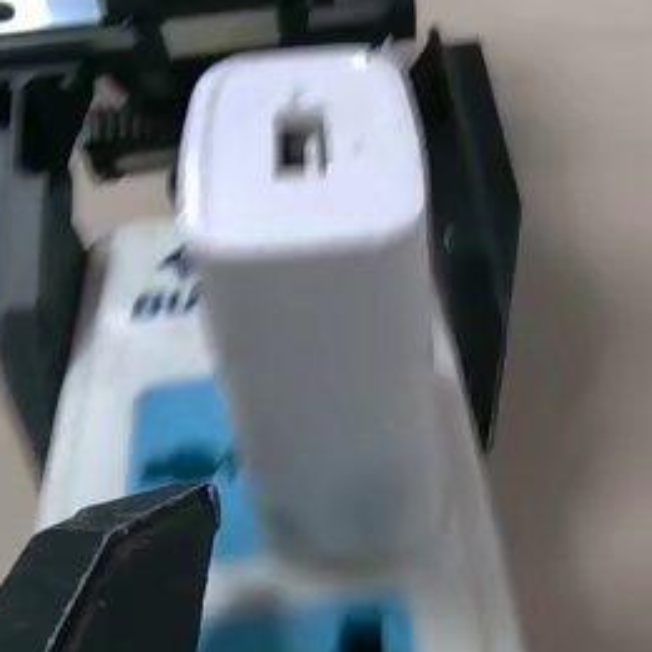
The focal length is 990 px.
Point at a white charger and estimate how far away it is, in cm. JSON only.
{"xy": [299, 186], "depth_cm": 10.2}
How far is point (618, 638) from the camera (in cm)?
14.3
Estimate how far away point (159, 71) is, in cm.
17.2
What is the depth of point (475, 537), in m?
0.123
